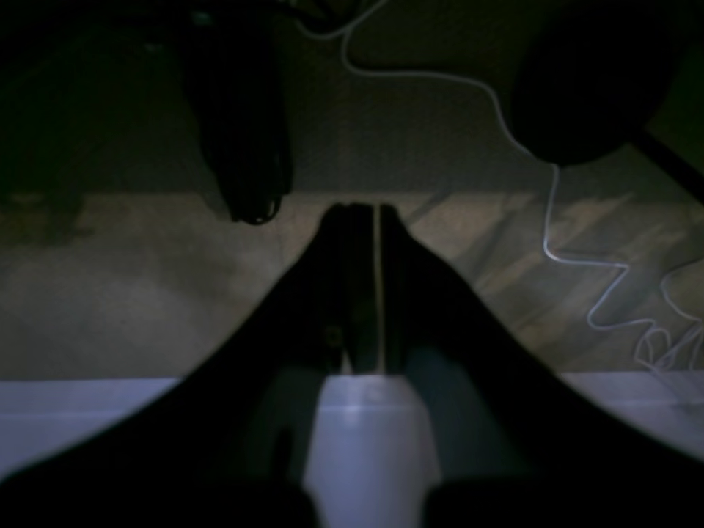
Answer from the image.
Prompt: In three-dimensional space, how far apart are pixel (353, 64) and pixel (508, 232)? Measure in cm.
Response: about 41.0 cm

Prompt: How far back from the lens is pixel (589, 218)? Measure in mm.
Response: about 724 mm

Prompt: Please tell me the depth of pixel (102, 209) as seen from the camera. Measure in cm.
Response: about 68.2 cm

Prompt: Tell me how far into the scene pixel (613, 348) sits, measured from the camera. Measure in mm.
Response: about 992 mm

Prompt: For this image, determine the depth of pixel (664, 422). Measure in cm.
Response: about 93.8 cm

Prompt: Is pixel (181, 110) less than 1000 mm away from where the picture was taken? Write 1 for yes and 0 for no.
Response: 1

